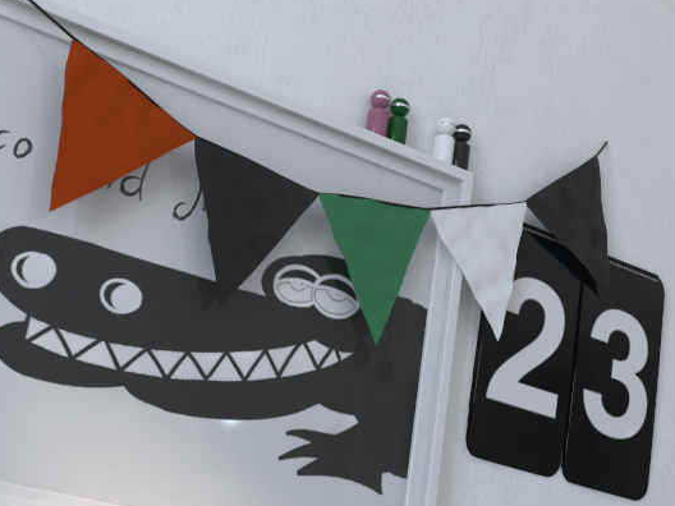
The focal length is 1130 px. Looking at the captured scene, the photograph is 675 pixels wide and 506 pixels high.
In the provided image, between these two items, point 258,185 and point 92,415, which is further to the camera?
point 258,185

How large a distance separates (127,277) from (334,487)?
317 millimetres

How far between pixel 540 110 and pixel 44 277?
0.74 meters

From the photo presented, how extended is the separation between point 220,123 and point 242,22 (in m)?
0.14

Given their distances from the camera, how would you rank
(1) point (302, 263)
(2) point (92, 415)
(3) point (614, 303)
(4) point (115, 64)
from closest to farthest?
1. (2) point (92, 415)
2. (4) point (115, 64)
3. (1) point (302, 263)
4. (3) point (614, 303)

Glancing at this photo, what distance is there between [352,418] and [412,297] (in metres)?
0.17

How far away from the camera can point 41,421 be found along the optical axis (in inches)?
40.5

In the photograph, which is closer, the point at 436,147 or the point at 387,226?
the point at 387,226

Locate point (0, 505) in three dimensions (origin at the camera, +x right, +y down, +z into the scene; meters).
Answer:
(-0.30, 0.23, 0.99)

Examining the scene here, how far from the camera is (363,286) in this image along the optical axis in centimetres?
125

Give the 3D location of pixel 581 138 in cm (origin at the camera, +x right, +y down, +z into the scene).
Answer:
(32, -15, 155)

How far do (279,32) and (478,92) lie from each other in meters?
0.30

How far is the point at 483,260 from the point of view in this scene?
1.37m

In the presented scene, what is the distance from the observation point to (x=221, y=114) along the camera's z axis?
1204 millimetres

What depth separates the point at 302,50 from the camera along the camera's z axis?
51.6 inches

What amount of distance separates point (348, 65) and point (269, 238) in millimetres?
272

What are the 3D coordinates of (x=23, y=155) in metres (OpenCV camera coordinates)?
(-0.30, -0.09, 1.07)

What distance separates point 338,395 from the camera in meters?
1.22

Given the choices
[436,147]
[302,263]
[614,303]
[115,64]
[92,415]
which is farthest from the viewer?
[614,303]

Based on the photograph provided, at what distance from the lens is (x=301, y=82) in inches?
51.2

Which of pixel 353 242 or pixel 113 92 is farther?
pixel 353 242

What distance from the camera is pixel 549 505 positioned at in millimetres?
1401

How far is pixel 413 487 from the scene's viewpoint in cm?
126
